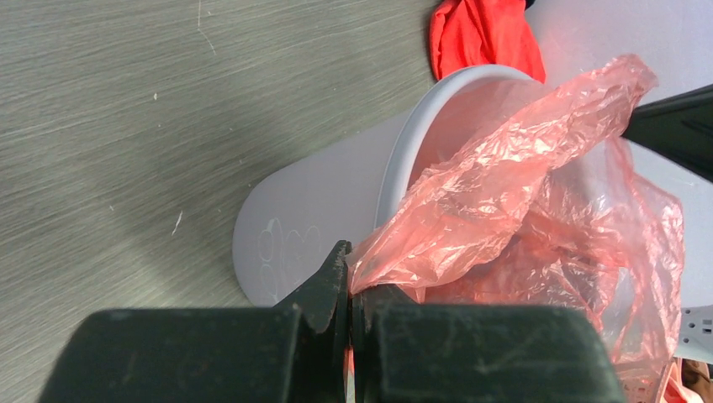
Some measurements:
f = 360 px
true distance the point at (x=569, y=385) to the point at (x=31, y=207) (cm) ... 37.8
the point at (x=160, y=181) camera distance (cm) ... 34.5
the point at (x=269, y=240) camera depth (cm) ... 31.1
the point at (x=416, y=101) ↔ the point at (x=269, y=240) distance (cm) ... 36.9
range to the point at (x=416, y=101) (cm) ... 57.5
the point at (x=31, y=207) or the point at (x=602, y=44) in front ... point at (x=31, y=207)
